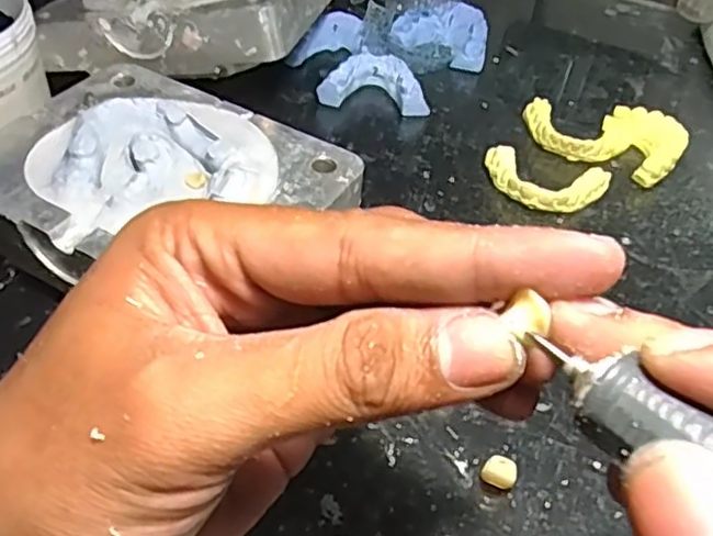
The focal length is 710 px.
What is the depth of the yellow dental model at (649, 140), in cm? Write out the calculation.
Endpoints: (616, 106), (673, 169)
Real size ≈ 4.5 cm
Size in the image = √((673 − 616)² + (169 − 106)²) = 85 px
Depth = focal length × real size / size in the image = 710 × 4.5 / 85 = 37.6 cm
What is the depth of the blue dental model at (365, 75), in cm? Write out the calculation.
Endpoints: (315, 92), (428, 106)
Real size ≈ 6.5 cm
Size in the image = √((428 − 315)² + (106 − 92)²) = 114 px
Depth = focal length × real size / size in the image = 710 × 6.5 / 114 = 40.5 cm
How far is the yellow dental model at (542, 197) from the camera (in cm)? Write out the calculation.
Endpoints: (483, 163), (606, 191)
Real size ≈ 6.3 cm
Size in the image = √((606 − 483)² + (191 − 163)²) = 126 px
Depth = focal length × real size / size in the image = 710 × 6.3 / 126 = 35.5 cm
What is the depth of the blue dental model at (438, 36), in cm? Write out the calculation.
Endpoints: (389, 36), (488, 36)
Real size ≈ 6.2 cm
Size in the image = 488 − 389 = 99 px
Depth = focal length × real size / size in the image = 710 × 6.2 / 99 = 44.5 cm
